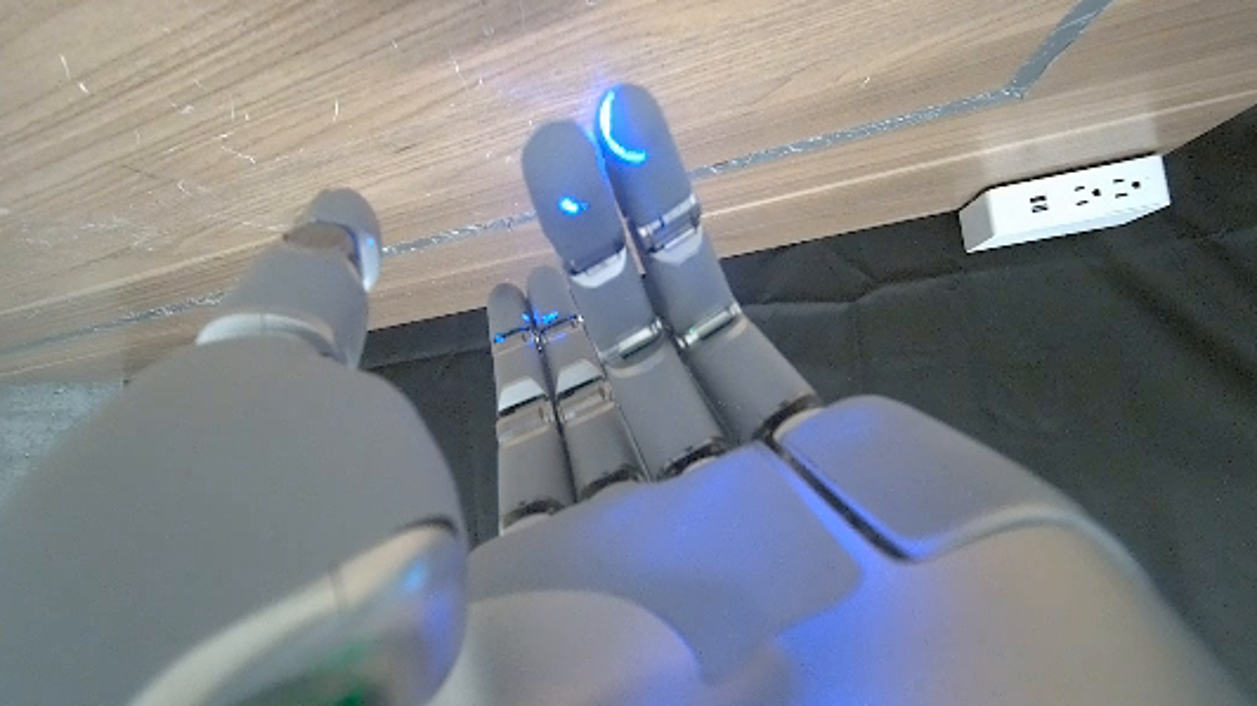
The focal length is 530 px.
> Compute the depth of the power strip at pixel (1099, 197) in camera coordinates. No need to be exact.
That's 48 cm.
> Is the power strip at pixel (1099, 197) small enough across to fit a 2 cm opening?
No
